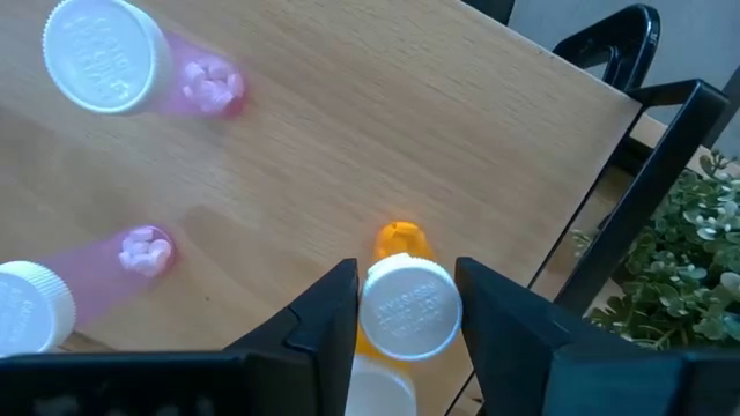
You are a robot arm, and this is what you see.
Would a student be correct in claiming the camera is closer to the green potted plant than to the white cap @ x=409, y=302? No.
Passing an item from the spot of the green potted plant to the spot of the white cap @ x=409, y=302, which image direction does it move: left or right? Left.
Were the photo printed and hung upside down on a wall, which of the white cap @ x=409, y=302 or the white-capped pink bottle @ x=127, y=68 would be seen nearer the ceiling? The white cap.
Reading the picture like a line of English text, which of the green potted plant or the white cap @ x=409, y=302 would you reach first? The white cap.
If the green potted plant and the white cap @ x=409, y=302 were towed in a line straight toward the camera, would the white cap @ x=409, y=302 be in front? Yes.
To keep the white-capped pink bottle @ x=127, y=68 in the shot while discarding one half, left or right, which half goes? Right.
